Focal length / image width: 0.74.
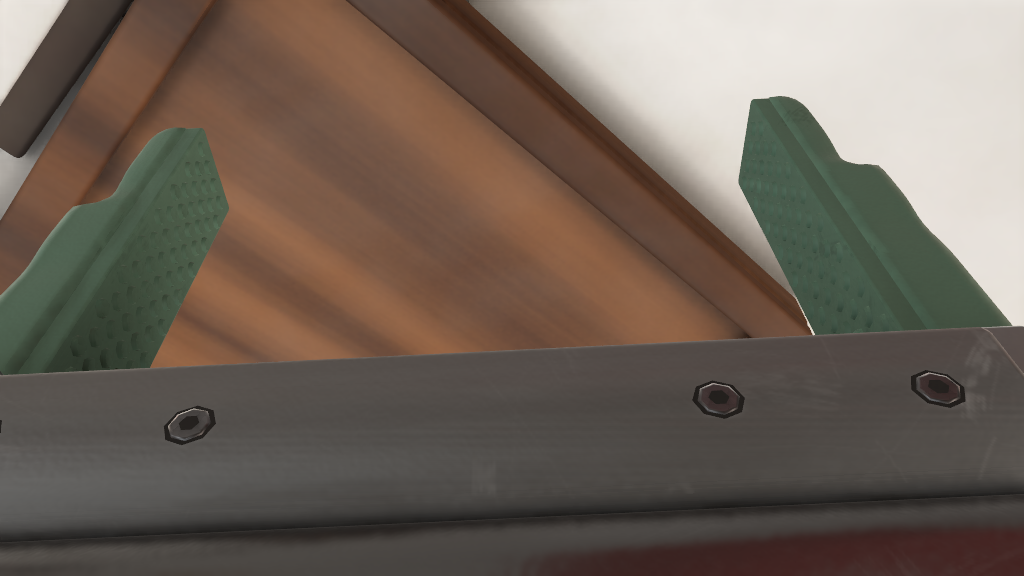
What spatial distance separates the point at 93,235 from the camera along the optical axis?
12.3cm

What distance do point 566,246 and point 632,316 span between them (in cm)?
4.1

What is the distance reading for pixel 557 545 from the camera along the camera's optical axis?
0.06 m

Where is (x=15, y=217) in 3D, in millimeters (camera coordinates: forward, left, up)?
(240, 156, 22)

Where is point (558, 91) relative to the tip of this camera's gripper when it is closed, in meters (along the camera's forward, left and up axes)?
(0.074, -0.021, 0.032)

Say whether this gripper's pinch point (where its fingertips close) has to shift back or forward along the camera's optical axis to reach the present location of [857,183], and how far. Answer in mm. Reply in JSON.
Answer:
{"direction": "back", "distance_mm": 36}

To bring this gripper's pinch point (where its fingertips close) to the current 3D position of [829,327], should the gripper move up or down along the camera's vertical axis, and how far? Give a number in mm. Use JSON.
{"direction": "down", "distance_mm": 34}

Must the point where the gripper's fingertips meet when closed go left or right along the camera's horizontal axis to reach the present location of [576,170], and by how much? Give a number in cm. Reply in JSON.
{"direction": "right", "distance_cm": 2.7}

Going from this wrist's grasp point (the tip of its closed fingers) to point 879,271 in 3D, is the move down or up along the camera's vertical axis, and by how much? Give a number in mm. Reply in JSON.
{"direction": "down", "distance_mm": 26}

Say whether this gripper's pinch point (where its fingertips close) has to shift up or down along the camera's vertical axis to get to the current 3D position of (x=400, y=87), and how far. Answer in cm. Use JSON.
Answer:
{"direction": "up", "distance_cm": 3.1}

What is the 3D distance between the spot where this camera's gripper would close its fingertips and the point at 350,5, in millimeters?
79

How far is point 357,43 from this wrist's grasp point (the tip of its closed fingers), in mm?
78

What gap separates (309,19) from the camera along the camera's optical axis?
21.2cm

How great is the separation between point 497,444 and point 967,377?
1.79 inches

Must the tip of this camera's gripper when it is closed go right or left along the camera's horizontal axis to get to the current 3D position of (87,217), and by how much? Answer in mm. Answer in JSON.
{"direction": "left", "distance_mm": 64}

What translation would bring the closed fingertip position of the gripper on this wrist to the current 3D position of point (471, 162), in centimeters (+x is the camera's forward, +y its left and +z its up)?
(7.9, 0.6, 1.1)

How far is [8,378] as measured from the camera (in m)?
0.08

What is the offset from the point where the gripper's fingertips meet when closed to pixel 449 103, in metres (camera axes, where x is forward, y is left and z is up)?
(0.066, 0.012, 0.027)

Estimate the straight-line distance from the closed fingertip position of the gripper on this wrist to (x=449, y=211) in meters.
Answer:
0.09

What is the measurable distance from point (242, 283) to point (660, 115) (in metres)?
0.15
